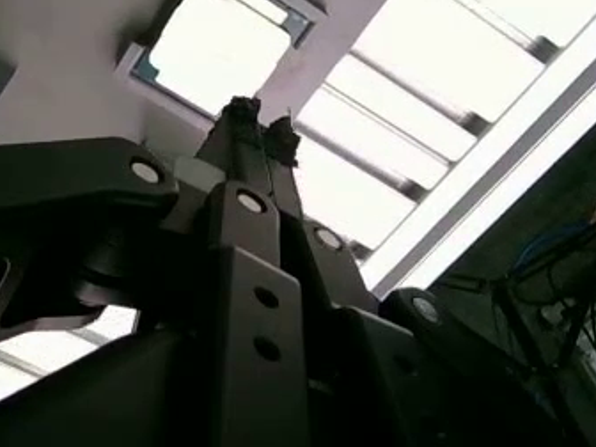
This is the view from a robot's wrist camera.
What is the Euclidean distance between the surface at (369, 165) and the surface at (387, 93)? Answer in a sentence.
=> A string stretched from the surface at (369, 165) to the surface at (387, 93) would measure 3.6 cm.
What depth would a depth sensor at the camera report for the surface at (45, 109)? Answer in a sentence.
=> Measured from the camera, the surface at (45, 109) is 28.2 cm away.
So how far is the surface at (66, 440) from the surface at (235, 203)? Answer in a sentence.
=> In the real scene, the surface at (66, 440) and the surface at (235, 203) are separated by 5.9 cm, point to point.
